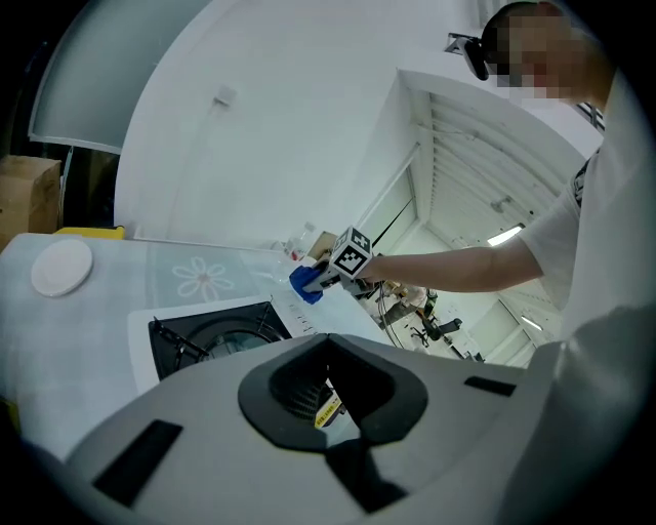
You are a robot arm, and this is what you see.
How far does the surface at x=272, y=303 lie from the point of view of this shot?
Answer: 30 centimeters.
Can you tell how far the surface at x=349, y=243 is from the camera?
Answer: 30 centimeters.
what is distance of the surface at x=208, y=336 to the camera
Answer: 17 centimeters.
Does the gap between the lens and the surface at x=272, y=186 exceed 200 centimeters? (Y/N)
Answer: N.
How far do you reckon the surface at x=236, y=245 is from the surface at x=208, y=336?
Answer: 111 centimeters.
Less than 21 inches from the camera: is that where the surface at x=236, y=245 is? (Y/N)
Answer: N.
